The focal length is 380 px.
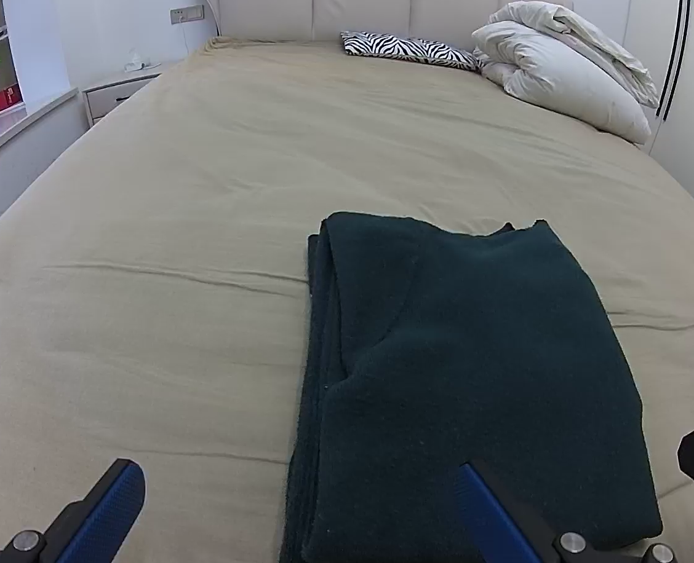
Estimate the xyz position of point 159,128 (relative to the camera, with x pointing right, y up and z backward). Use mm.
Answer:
(-282, 255, -509)

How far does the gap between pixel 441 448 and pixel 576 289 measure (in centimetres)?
17.0

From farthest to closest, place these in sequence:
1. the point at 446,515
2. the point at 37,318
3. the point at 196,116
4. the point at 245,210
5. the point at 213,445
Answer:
1. the point at 196,116
2. the point at 245,210
3. the point at 37,318
4. the point at 213,445
5. the point at 446,515

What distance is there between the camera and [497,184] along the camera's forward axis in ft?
1.511

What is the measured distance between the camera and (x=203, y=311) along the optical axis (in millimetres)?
232

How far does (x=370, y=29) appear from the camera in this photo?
4.911ft

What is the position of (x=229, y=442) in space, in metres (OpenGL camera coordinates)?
(-0.057, -0.079, -0.166)

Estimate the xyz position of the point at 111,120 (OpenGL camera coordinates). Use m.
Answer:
(-0.417, 0.324, -0.558)

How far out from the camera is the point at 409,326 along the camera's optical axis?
0.201 metres

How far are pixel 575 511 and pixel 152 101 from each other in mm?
869

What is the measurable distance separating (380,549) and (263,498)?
0.062 m

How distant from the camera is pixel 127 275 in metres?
0.250

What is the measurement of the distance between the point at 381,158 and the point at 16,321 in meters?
0.430

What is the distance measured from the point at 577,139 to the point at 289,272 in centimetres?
95.3

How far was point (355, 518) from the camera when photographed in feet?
0.391

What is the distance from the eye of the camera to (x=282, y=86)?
754 mm

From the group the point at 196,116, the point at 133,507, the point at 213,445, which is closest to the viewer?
the point at 133,507

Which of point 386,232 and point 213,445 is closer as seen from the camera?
point 213,445

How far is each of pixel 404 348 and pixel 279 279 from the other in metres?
0.115

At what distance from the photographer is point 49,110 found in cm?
120.7

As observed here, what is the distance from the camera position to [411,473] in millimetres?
137

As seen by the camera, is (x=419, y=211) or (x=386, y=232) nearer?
(x=386, y=232)

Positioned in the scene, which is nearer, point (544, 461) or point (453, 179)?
point (544, 461)
